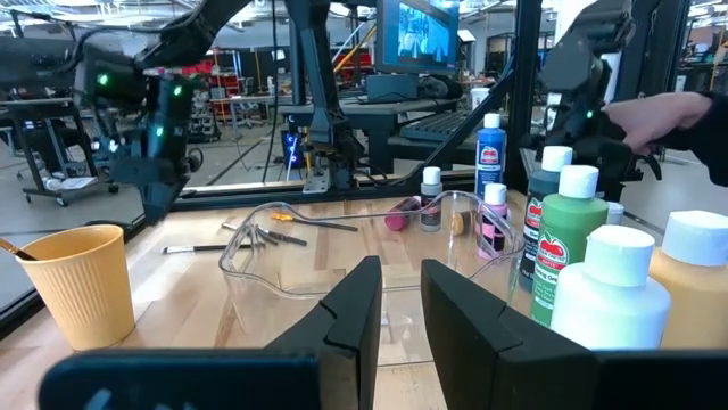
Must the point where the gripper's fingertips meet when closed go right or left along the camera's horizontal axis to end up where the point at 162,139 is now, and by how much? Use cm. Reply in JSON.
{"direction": "left", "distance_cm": 24.6}

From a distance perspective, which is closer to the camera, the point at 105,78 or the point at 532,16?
the point at 105,78

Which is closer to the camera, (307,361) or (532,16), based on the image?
(307,361)

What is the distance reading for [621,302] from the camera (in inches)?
7.03

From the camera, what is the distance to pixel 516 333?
6.3 centimetres

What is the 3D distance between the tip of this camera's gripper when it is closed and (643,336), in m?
0.15

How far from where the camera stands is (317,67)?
23.63 inches

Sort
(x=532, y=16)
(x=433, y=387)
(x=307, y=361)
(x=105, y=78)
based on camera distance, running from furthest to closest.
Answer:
(x=532, y=16), (x=105, y=78), (x=433, y=387), (x=307, y=361)

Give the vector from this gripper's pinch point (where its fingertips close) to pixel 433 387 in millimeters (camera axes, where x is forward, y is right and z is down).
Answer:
(143, 36, 104)

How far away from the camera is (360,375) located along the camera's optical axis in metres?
0.06

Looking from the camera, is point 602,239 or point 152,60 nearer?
point 602,239

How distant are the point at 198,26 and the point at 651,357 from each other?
0.52 m

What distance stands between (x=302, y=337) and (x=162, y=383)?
0.092 ft

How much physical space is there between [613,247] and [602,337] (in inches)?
1.82

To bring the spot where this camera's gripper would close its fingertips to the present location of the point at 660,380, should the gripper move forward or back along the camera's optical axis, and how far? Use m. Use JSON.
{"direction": "back", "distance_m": 0.075}

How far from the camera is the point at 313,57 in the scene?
596 millimetres

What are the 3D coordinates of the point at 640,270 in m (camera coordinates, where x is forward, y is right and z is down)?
(0.179, 0.134, 0.030)

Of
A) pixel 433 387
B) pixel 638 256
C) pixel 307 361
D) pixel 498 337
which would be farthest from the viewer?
pixel 433 387

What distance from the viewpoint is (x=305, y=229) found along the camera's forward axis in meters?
0.46

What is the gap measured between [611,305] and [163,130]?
450mm

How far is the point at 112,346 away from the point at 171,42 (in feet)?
1.08

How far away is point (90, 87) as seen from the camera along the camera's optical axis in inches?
15.40

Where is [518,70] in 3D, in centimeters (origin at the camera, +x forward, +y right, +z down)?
(66.7, 27.5, -25.2)

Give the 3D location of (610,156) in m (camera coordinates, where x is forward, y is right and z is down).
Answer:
(0.353, 0.235, -0.050)

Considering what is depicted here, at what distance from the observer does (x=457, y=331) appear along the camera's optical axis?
0.07 metres

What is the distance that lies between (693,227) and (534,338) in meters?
0.21

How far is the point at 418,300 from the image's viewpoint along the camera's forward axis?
334 mm
